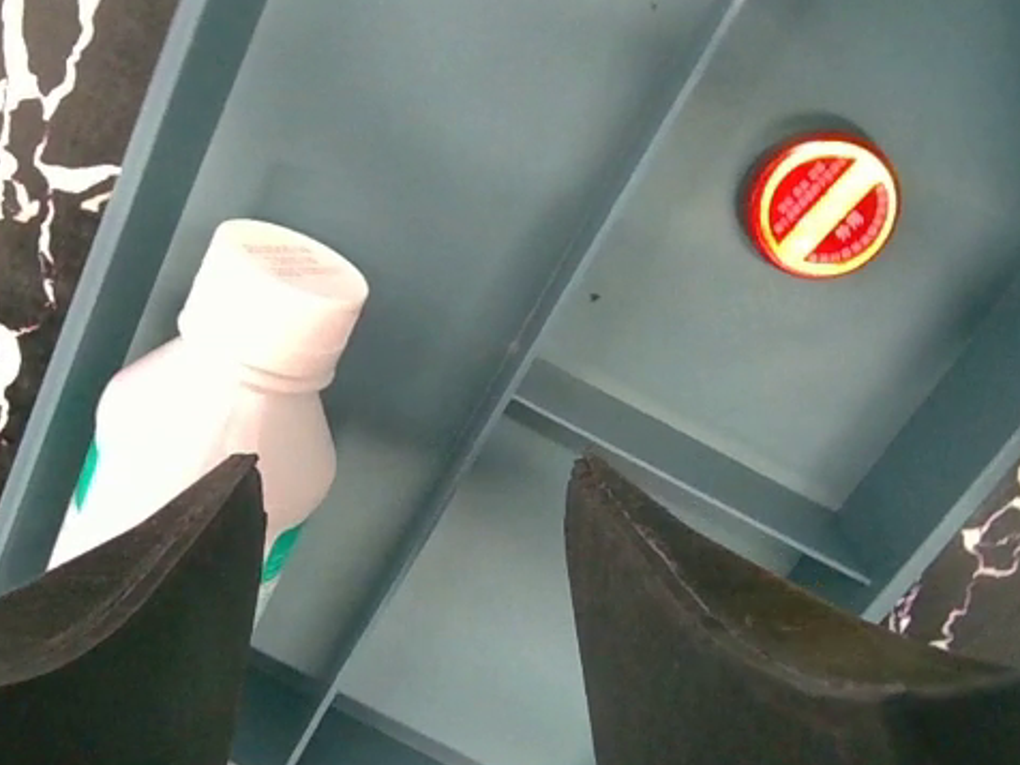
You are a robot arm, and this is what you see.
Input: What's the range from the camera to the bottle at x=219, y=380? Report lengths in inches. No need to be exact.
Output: Around 6 in
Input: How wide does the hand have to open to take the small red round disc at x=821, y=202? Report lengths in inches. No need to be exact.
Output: Around 1 in
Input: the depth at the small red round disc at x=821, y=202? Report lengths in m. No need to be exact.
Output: Around 0.16 m
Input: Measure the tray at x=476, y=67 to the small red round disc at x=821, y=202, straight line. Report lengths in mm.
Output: Around 66 mm
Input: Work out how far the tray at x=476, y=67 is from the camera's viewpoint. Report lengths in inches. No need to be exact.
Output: Around 7 in
